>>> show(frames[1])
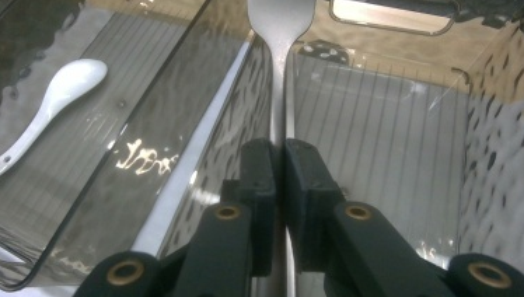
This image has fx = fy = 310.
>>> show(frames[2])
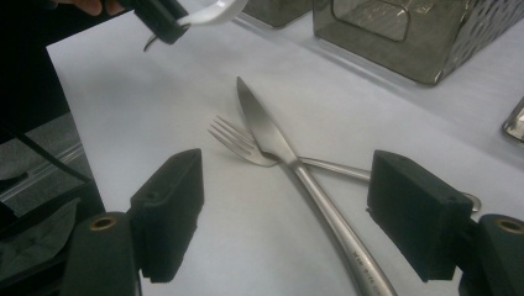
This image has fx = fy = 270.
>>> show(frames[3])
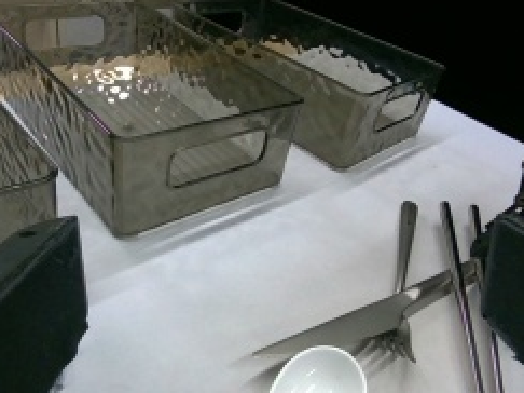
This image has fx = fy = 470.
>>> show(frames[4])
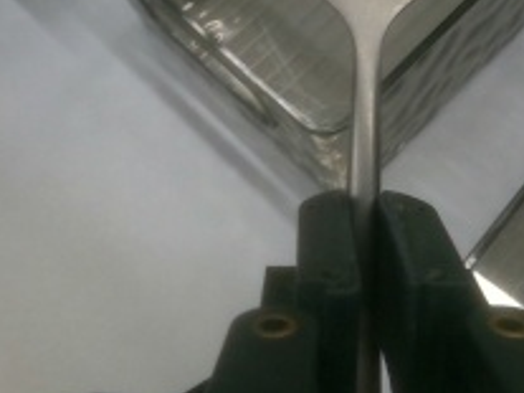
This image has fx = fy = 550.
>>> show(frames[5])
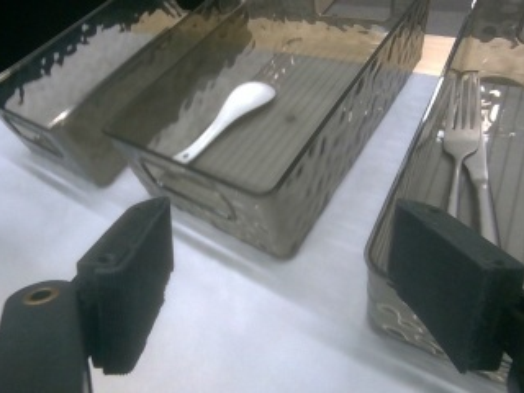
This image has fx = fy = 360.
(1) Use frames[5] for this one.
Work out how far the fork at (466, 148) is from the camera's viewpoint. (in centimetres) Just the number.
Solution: 26.8
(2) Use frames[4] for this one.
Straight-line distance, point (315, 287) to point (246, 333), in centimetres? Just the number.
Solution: 1.1
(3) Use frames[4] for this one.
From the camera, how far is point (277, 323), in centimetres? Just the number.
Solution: 6.9
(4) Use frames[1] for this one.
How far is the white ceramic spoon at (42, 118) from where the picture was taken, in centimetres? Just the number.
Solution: 25.1
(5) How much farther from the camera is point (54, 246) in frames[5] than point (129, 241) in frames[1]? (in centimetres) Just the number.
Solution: 9.3
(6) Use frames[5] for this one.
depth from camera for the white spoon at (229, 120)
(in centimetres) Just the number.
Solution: 33.4
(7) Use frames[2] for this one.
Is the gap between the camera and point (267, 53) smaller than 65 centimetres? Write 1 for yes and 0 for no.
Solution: 1
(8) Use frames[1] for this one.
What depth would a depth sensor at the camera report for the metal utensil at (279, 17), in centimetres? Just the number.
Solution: 13.2
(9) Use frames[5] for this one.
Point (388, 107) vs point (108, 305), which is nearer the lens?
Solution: point (108, 305)
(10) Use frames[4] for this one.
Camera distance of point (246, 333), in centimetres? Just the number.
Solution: 6.6
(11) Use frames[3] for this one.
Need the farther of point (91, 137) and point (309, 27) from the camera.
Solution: point (309, 27)
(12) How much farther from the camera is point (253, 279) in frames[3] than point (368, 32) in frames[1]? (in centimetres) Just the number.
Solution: 5.4
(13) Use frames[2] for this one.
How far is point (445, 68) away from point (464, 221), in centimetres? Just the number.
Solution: 20.6
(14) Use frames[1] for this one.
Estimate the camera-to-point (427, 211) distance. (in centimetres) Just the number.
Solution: 20.6
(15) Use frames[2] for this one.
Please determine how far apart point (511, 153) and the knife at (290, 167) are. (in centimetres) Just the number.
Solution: 15.2
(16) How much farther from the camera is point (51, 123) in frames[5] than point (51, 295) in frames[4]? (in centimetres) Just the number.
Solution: 15.3
